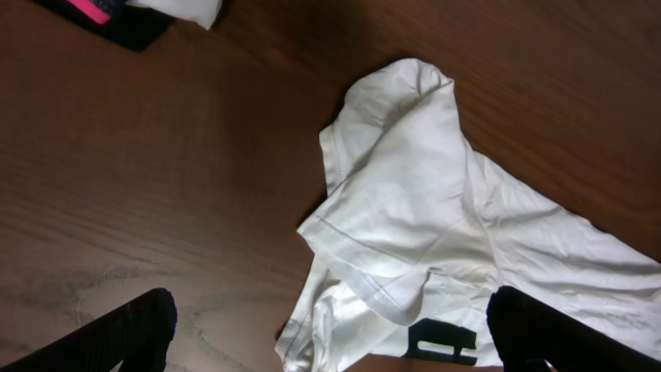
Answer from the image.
I need to center on the white cloth @ x=432, y=230. Shift left or right? Tell me briefly. Answer: I'd say right.
Forward gap along the approach axis between gripper tips and the white cloth @ x=432, y=230? Tell me briefly. Answer: That'd be 0.195 m.
